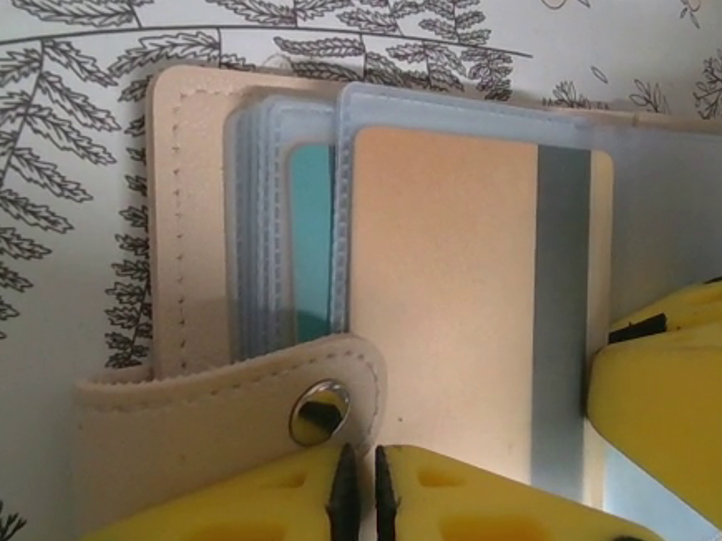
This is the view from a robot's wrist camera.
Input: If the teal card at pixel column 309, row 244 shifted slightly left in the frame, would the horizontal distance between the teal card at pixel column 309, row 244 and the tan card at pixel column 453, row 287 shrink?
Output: no
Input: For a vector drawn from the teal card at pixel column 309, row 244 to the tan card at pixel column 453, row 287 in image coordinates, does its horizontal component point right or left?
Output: right
